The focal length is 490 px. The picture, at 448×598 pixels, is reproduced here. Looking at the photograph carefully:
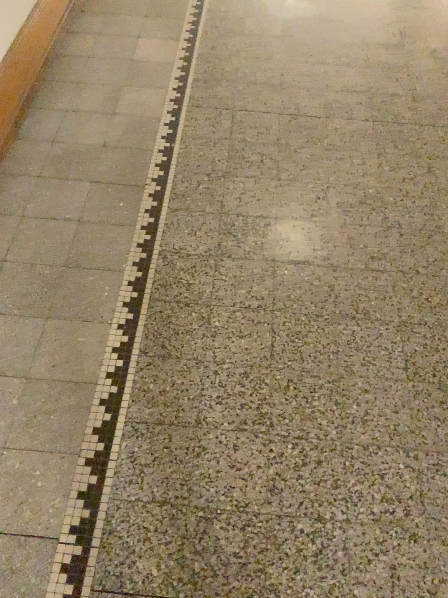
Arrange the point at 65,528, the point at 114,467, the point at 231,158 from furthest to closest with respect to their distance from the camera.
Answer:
the point at 231,158
the point at 114,467
the point at 65,528

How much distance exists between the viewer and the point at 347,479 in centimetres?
130

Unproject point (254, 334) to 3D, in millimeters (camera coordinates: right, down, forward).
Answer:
(97, 128, 1532)

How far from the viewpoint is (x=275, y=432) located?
53.6 inches

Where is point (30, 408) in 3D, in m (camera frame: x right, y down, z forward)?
(-0.54, 0.32, 1.38)

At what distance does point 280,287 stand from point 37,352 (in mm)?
786

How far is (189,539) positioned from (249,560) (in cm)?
15

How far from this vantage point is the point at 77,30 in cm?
245

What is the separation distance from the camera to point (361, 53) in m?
2.44

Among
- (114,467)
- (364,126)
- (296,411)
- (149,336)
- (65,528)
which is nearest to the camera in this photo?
(65,528)

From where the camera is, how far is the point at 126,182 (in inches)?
74.1

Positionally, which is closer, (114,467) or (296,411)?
(114,467)

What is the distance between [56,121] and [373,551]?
1.93 meters

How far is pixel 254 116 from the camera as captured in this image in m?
2.14

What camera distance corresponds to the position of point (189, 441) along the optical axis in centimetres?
134

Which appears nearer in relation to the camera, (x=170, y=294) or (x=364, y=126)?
(x=170, y=294)

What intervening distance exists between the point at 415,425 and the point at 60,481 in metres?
0.97

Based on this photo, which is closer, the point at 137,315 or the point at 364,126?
the point at 137,315

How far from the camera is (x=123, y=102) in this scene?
2162 mm

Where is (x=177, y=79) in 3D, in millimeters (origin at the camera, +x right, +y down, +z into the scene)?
(-210, -981, 2271)

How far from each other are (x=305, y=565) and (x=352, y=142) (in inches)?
62.7

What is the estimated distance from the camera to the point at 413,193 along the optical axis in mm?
1904

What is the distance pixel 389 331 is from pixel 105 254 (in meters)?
0.97
